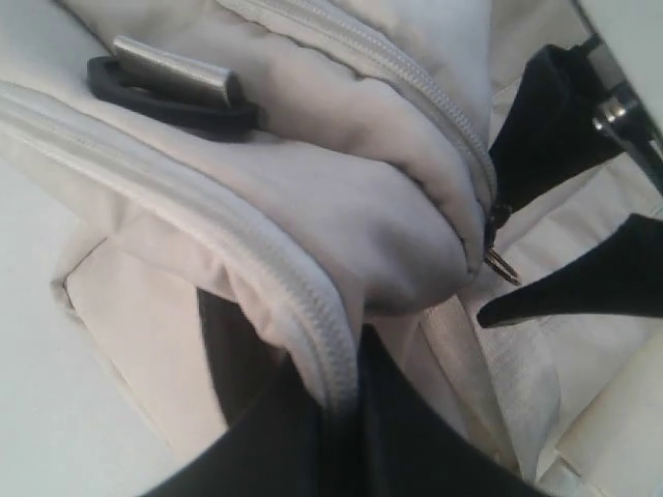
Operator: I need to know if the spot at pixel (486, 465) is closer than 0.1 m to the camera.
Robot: yep
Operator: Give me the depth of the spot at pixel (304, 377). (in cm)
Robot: 8.8 cm
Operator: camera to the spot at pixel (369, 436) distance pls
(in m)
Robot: 0.074 m
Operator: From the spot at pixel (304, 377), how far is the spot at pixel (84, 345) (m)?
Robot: 0.285 m
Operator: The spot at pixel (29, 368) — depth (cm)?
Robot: 31.3 cm
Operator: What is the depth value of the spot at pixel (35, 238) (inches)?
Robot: 13.6 in
